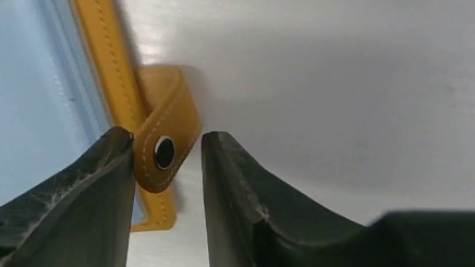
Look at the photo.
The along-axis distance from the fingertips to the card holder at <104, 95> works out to 2 centimeters.
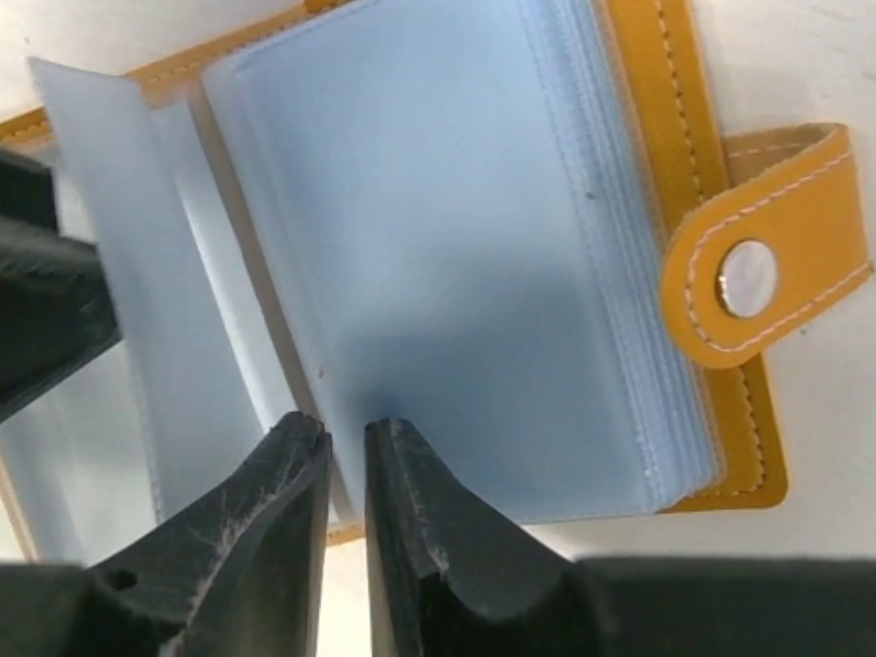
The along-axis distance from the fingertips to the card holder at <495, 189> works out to 2 centimeters.
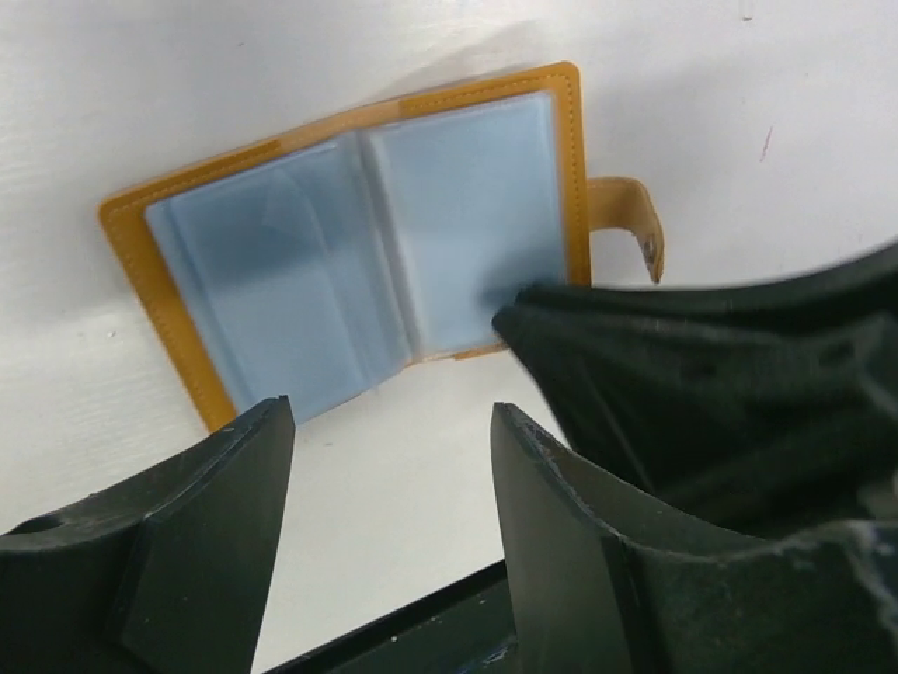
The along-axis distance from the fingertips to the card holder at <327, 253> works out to 7 centimeters.
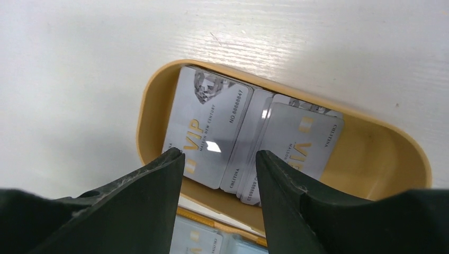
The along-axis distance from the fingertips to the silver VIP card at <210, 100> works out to 4 centimeters.
